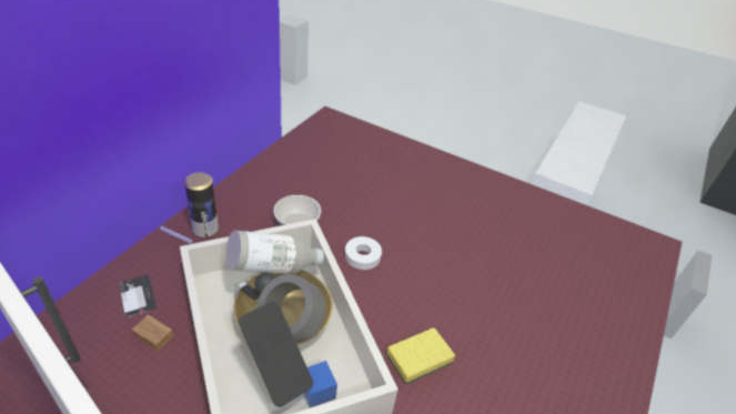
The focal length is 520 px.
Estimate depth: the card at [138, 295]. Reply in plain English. 92.5 cm, roughly.
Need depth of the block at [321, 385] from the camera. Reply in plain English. Its depth is about 78.2 cm.
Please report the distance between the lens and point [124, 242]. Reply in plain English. Maybe 122.8 cm.
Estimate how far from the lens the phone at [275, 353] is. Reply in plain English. Roughly 75.6 cm.
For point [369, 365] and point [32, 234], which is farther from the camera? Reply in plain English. Point [32, 234] is deeper.
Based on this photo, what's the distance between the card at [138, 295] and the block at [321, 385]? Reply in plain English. It's about 39.2 cm.
